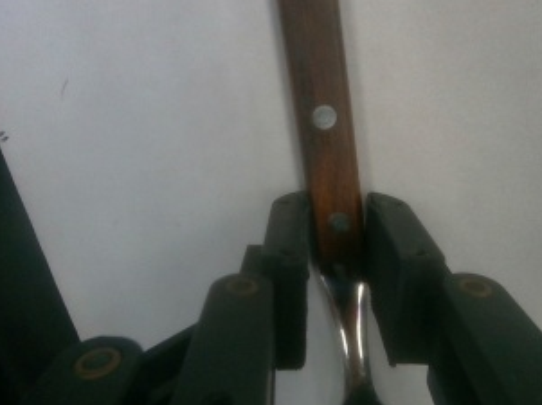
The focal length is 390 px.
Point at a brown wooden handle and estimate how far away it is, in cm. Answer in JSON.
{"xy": [308, 4], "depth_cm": 9.5}
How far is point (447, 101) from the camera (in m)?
0.11
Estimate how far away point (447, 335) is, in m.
0.06
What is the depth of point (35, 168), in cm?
10.9
